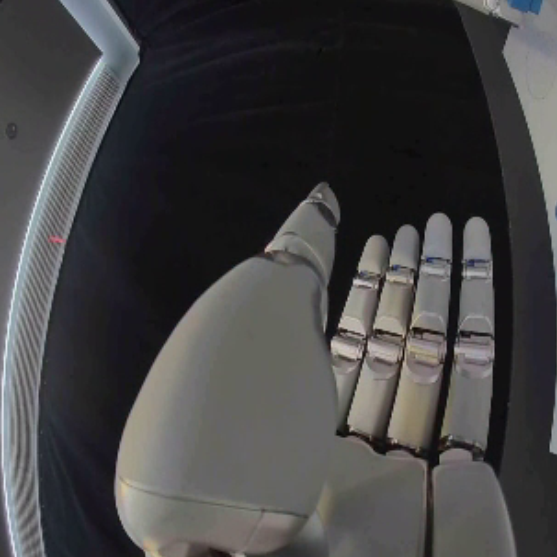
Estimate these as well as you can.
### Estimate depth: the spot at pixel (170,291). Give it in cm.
70.9

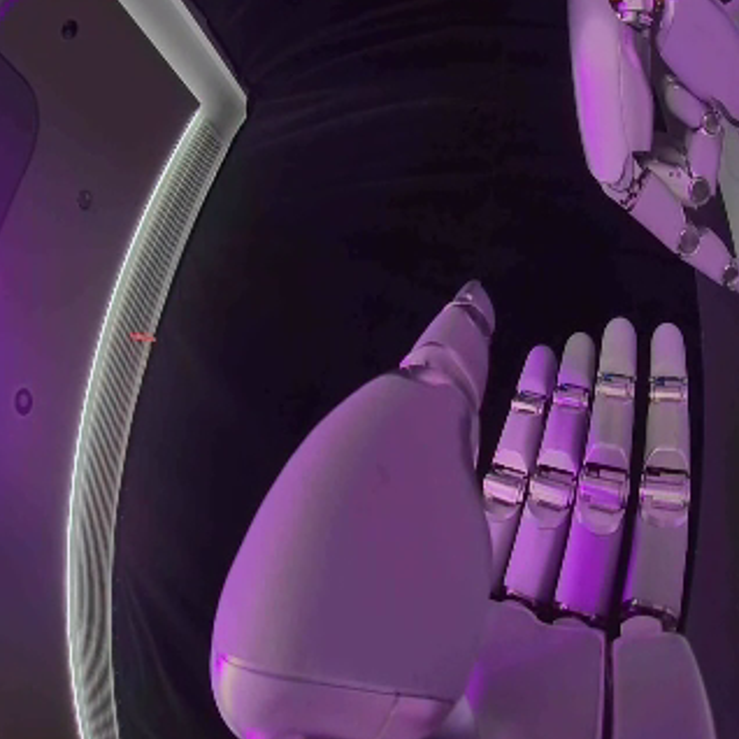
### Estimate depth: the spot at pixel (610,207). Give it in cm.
52.4

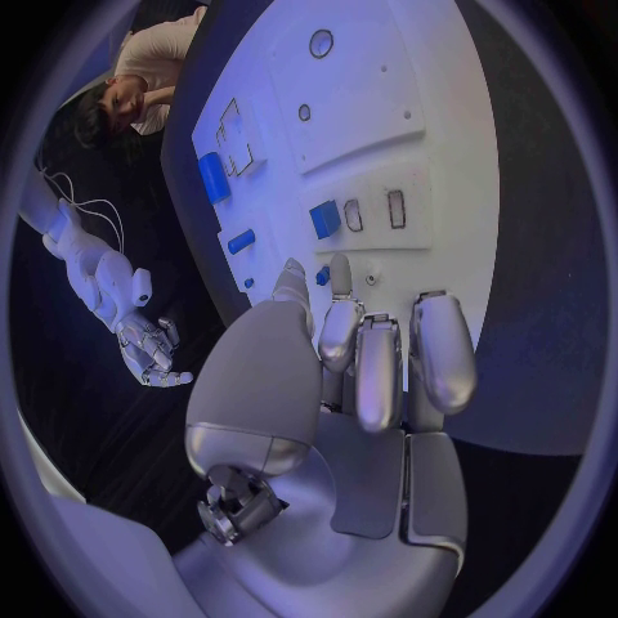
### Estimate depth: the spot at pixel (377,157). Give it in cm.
10.8

